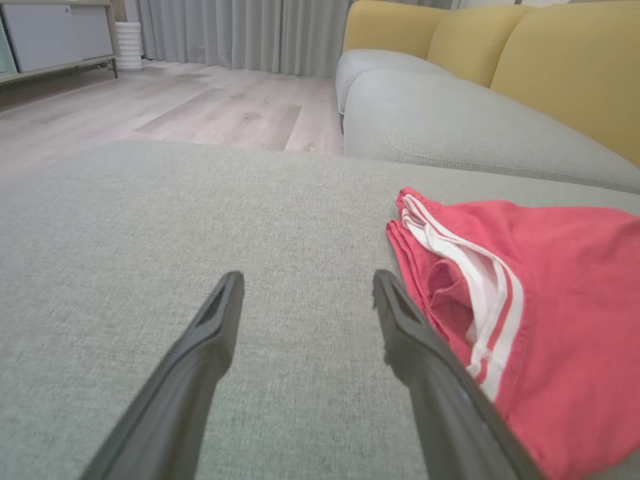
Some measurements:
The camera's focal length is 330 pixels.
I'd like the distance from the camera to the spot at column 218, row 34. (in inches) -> approximately 123.6 in
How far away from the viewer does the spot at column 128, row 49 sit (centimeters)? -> approximately 259.5 cm
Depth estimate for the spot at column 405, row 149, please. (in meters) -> approximately 0.615 m
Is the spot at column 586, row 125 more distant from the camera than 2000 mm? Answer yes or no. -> no
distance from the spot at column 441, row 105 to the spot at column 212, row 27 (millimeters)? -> approximately 3135 mm
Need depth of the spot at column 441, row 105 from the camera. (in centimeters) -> approximately 83.4 cm
